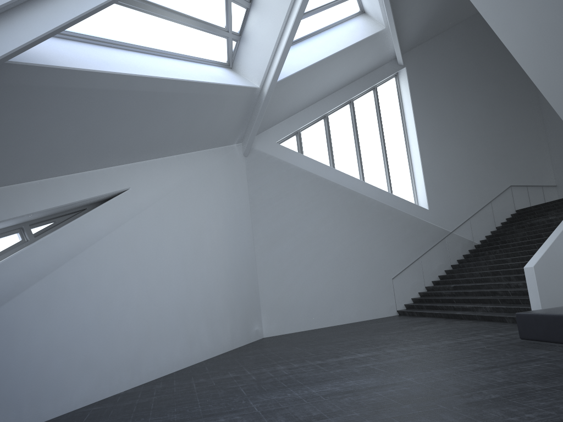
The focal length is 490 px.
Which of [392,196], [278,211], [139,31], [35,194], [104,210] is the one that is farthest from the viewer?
[392,196]

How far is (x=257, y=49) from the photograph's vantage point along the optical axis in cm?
1304

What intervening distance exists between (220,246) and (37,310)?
20.2 ft

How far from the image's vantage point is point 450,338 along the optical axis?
33.2 ft

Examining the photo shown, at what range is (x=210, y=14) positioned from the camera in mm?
11168

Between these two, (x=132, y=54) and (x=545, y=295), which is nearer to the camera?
(x=132, y=54)

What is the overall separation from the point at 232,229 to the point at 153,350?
497 cm

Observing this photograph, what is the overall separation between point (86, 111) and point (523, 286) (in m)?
11.5

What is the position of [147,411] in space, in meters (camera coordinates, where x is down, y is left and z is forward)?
(2.69, 1.81, 6.55)

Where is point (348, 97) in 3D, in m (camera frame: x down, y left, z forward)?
(-4.16, -2.47, 17.86)

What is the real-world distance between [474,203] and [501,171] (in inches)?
100

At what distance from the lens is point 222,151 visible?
13805mm

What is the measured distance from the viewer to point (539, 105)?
77.6 ft

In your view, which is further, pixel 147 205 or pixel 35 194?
pixel 147 205

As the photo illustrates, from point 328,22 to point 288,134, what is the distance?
12.7 ft

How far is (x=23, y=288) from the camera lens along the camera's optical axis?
6646 millimetres

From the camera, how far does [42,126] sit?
22.7ft

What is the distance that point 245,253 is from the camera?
14166 mm

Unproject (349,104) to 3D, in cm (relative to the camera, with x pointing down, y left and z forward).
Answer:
(-405, -258, 1856)

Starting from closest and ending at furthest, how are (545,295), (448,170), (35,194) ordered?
(35,194) → (545,295) → (448,170)

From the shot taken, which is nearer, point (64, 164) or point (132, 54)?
point (64, 164)

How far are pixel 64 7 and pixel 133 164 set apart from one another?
179 inches

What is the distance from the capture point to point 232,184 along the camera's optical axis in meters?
14.0
